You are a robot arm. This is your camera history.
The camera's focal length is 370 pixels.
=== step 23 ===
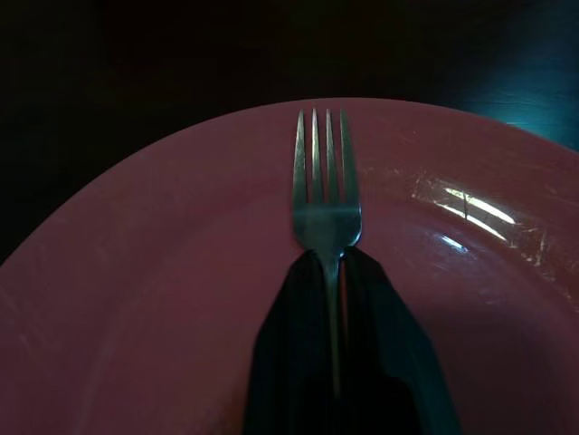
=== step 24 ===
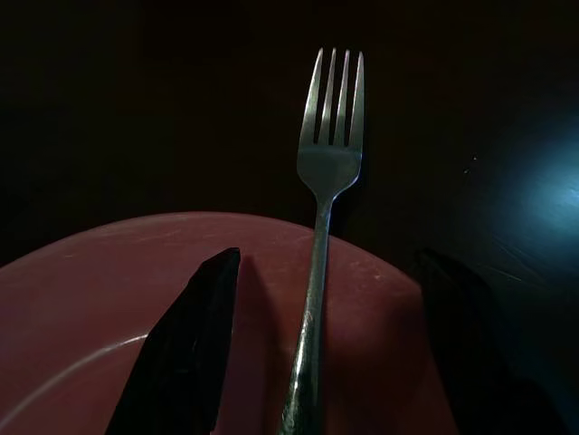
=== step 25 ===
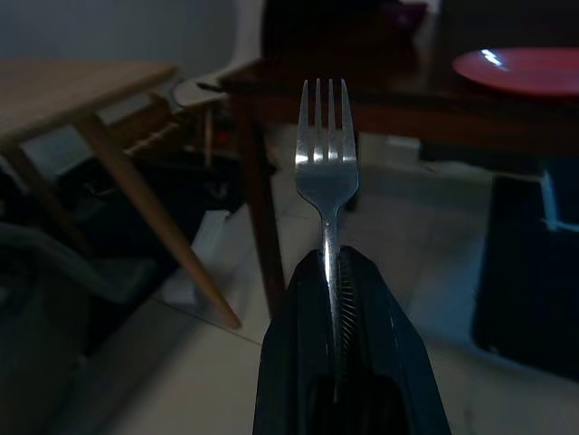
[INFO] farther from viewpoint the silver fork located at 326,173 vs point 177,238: point 177,238
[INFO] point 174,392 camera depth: 0.90 metres
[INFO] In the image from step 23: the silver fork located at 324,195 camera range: 0.13 metres
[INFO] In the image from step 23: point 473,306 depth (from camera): 0.11 metres
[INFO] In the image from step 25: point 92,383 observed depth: 0.94 metres
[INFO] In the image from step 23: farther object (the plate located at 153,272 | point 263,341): the plate located at 153,272
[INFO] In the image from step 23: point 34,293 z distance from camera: 0.10 metres
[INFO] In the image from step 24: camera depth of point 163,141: 0.16 metres
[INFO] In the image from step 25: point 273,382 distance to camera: 0.07 metres
